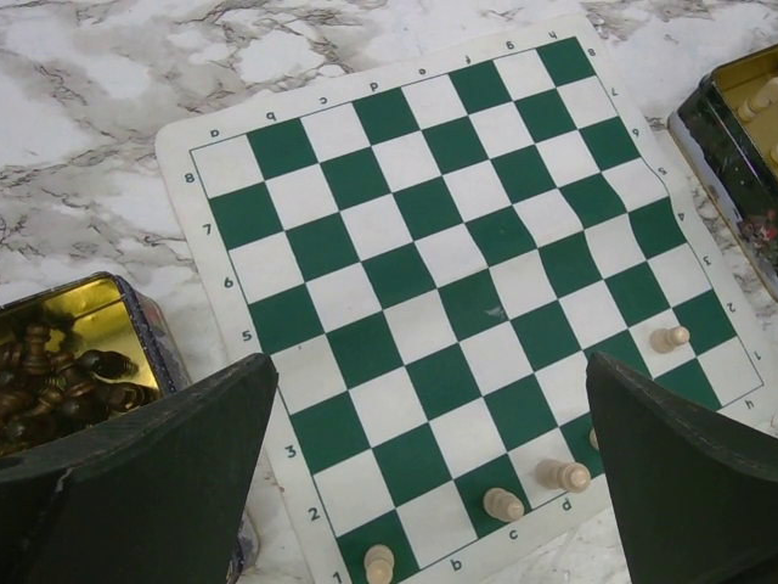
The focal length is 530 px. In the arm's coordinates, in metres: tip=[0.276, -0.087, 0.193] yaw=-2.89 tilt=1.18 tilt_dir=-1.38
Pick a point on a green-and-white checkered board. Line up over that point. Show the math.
Green-and-white checkered board: at (444, 237)
Where the gripper would land: (396, 417)
Offset right in the image ~ 0.028 m
Offset up in the image ~ 0.117 m
Image right, in the arm's axes = (cos(yaw), sin(yaw)) = (cos(-2.89), sin(-2.89)) = (-0.969, -0.249)
Image up, in the arm's axes = (-sin(yaw), cos(yaw)) = (0.249, -0.969)
Move = offset right * image right + offset up * image up = 0.028 * (-0.969, -0.249) + 0.117 * (0.249, -0.969) = (0.002, -0.120) m
New position = tip + move = (0.276, -0.087) + (0.002, -0.120) = (0.278, -0.207) m
Distance to move = sqrt(0.002**2 + (-0.120)**2) = 0.120 m
Already lined up (within 0.02 m)? 0.120 >= 0.02, so no
